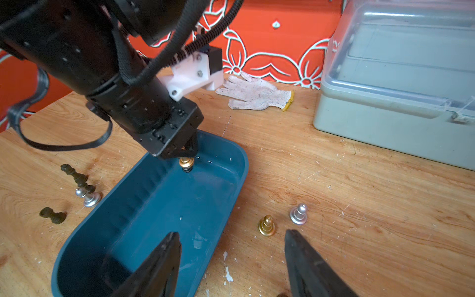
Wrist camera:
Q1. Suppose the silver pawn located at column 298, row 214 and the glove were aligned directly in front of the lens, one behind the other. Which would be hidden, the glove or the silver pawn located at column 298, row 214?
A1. The glove.

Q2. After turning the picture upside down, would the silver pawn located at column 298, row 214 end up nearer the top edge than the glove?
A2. Yes.

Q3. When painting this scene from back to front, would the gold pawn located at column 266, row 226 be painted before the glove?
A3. No.

